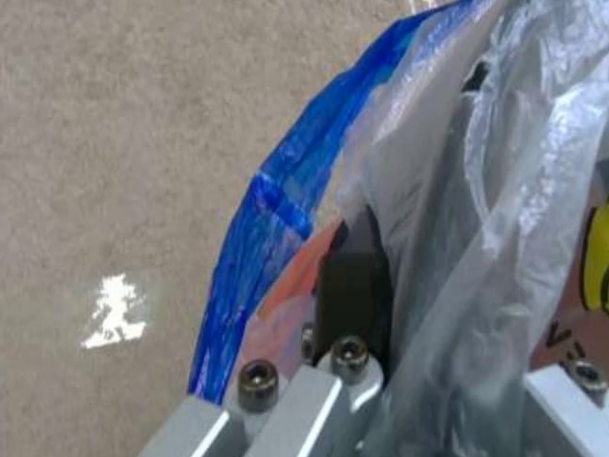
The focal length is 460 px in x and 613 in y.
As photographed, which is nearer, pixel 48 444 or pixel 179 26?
pixel 48 444

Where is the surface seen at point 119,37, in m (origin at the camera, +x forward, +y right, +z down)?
(0.438, -0.167, -0.131)

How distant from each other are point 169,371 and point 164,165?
134 millimetres

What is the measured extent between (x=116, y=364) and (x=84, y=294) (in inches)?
1.97

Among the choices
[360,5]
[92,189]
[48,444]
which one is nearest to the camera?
[48,444]

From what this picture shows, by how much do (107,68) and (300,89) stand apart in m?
0.17

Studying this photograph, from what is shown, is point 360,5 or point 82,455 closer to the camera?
point 82,455

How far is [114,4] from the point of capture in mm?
444

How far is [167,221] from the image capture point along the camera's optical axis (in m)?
0.41

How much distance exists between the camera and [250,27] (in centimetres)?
46.4

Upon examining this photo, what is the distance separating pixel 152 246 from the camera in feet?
1.31

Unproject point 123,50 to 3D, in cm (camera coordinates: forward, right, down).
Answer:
(43.5, -16.3, -12.2)

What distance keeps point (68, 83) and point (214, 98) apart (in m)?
0.12

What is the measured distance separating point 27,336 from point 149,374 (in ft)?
0.30

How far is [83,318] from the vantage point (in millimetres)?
377

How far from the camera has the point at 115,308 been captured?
1.256ft

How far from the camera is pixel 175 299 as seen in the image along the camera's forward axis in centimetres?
39.1

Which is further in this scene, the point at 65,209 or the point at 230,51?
the point at 230,51

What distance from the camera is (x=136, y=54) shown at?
0.44 m

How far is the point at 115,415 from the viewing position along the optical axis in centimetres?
36.5

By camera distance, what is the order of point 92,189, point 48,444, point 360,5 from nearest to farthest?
1. point 48,444
2. point 92,189
3. point 360,5

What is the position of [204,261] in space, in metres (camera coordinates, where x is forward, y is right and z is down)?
(0.402, -0.084, 0.021)

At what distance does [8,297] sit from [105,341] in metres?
0.08
